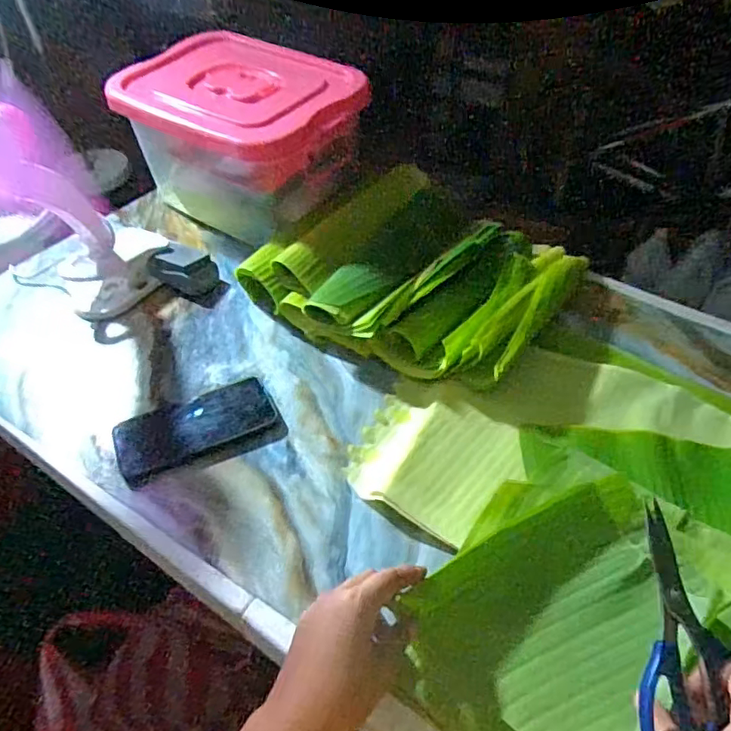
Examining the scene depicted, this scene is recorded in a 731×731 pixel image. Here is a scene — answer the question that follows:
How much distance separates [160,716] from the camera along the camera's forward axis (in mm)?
859

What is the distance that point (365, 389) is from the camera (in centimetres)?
63.5

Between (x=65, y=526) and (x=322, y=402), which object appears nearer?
(x=322, y=402)

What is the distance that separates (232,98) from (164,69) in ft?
0.466

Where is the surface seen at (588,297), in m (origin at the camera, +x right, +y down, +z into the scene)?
(0.275, -0.084, 0.700)

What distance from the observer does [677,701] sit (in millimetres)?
362

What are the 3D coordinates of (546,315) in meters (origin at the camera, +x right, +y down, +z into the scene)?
(0.213, -0.059, 0.668)

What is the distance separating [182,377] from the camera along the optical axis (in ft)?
2.096

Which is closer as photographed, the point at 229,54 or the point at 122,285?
the point at 122,285

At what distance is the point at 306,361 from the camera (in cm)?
67.0

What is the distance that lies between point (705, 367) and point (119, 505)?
639 millimetres

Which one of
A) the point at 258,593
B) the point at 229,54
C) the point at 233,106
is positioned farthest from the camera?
the point at 229,54

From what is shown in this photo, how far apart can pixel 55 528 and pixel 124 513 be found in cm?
43.3

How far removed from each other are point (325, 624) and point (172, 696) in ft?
2.149

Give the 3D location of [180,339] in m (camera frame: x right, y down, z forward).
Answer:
(-0.224, -0.031, 0.684)

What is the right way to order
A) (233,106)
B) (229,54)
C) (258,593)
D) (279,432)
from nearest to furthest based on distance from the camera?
(258,593)
(279,432)
(233,106)
(229,54)

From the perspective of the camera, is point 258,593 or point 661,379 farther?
point 661,379

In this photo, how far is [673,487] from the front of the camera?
20.86 inches

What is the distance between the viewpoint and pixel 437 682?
42.2cm

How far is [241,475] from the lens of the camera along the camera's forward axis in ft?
1.833

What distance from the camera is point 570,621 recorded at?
440mm

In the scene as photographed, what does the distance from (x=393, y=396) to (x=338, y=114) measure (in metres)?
0.357

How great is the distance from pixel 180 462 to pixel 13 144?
0.353m
